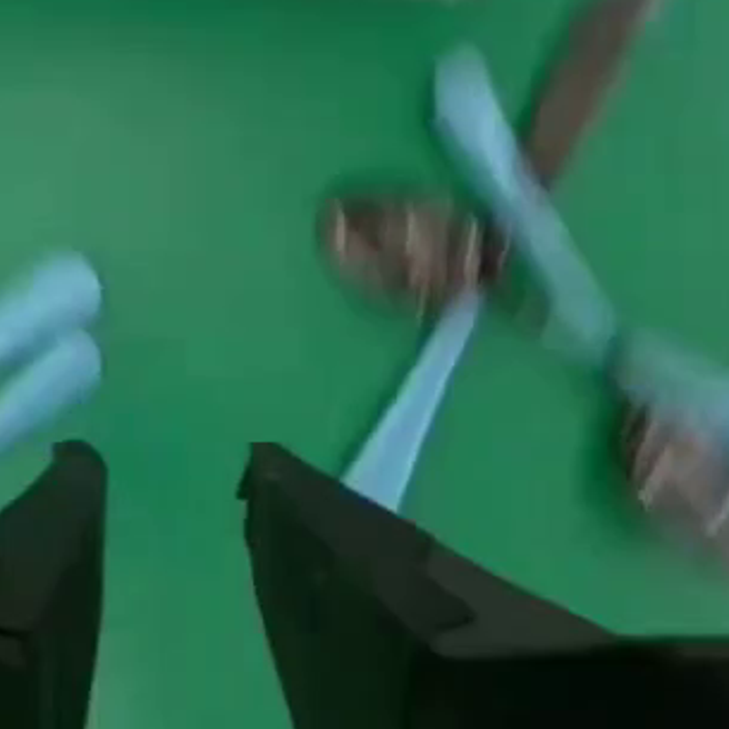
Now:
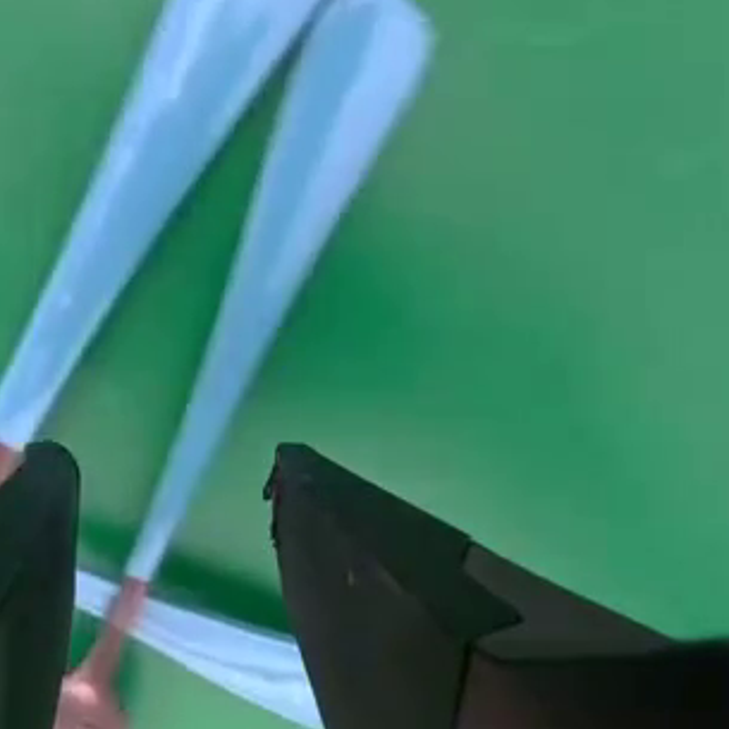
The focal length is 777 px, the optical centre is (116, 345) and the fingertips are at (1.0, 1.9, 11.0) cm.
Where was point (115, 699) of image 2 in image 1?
out of view
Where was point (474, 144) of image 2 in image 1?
[101, 426]
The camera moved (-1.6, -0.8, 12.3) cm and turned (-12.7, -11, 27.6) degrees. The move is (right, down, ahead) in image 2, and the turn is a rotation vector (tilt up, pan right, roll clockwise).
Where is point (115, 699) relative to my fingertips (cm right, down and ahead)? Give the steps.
Match in image 1: out of view, so can't triangulate
Estimated depth ≈ 15.4 cm
Right of the camera = (x - centre x) * depth / focal length = (115 - 116) * 15.4 / 777 = 0.0 cm
Down from the camera = (y - centre y) * depth / focal length = (699 - 345) * 15.4 / 777 = 7.0 cm
Offset = (right, down, depth) - fingertips = (0.0, 7.0, 15.4) - (1.0, 1.9, 11.0) = (-1.0, 5.1, 4.4) cm
Between the fingers? no
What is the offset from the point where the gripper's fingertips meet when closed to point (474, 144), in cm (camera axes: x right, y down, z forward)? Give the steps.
Match in image 1: (101, 426)
Lens distortion: small
Without the rotation = (101, 426) rotated by (12.7, 11, -27.6) degrees = (245, 221)
Parallax in x = 245 - 474 = -229 px
Pixels from centre = 245 - 116 = 129 px
Depth = (focal length * move right - pixels from centre * move ahead) / parallax = (777 * (-1.6) - 129 * 12.3) / (-229) = (-1243.2 - 1586.7) / (-229) = -2829.9 / (-229) = 12.4 cm
Right of the camera = (x - centre x) * depth / focal length = (474 - 116) * 12.4 / 777 = 5.7 cm
Down from the camera = (y - centre y) * depth / focal length = (144 - 345) * 12.4 / 777 = -3.2 cm
Offset = (right, down, depth) - fingertips = (5.7, -3.2, 12.4) - (1.0, 1.9, 11.0) = (4.7, -5.1, 1.4) cm
Between the fingers? no
